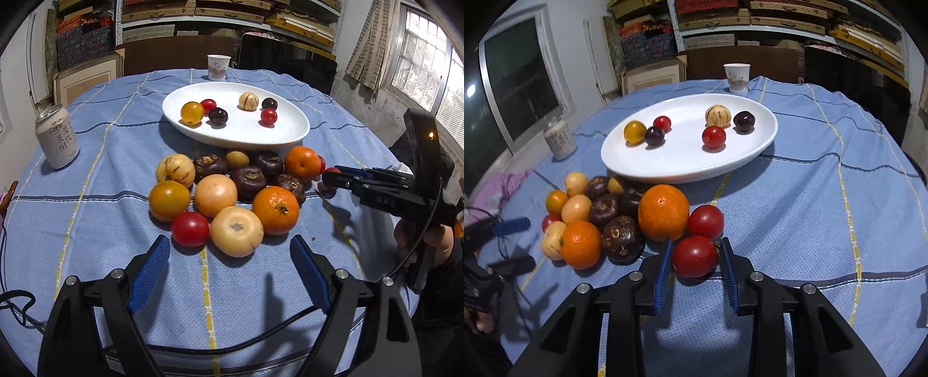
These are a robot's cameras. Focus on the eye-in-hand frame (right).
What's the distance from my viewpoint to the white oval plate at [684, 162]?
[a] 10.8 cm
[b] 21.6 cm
[b]
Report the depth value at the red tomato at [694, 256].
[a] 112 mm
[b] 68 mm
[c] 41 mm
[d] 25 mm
[a]
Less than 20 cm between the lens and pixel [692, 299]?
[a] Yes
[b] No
[a]
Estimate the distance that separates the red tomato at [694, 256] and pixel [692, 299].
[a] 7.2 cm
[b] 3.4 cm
[b]
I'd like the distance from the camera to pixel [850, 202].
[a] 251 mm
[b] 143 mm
[b]
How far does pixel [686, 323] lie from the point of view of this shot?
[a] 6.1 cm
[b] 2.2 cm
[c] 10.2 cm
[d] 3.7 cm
[c]
